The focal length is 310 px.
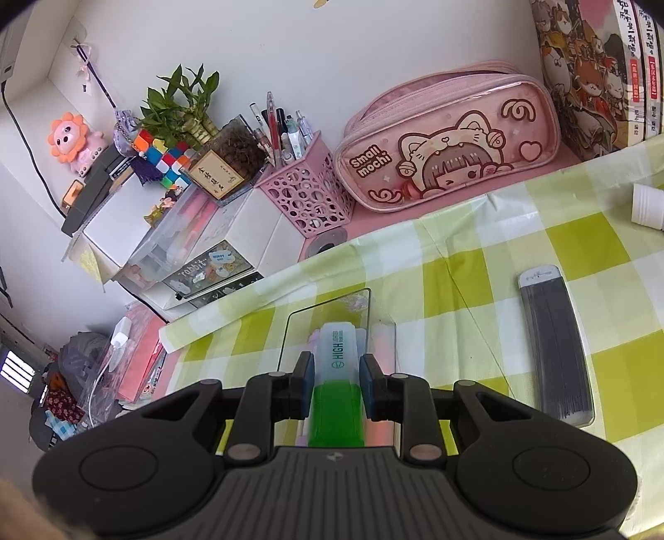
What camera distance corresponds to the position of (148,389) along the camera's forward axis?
1.805ft

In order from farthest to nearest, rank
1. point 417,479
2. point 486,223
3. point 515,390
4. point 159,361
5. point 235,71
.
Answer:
1. point 159,361
2. point 235,71
3. point 486,223
4. point 515,390
5. point 417,479

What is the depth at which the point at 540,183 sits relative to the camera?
192 millimetres

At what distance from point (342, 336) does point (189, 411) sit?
0.099m

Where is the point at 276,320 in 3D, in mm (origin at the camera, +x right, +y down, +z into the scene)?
(-61, 34, 323)

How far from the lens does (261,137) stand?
324 millimetres

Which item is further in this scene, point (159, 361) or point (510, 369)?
point (159, 361)

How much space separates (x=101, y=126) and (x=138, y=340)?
44.0 cm

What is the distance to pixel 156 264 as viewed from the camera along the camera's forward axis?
31.4cm

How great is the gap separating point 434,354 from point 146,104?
17.68 inches

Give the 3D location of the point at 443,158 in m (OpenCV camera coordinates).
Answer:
(0.098, -0.117, 0.249)

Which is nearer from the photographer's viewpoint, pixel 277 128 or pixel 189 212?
pixel 277 128

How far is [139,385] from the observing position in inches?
21.55

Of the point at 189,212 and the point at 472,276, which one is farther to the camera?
the point at 189,212

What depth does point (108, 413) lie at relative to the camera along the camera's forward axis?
444mm

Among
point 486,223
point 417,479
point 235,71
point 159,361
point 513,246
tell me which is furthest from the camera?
point 159,361

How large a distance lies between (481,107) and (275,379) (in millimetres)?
255

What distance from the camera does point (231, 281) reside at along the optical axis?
0.335 m

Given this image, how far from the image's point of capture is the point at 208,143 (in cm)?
30.1

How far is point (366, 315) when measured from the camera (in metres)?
0.253

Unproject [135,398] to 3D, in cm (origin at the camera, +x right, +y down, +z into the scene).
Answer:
(-42.7, 23.7, 53.4)

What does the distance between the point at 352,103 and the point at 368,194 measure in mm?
116

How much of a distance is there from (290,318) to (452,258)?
0.167 metres
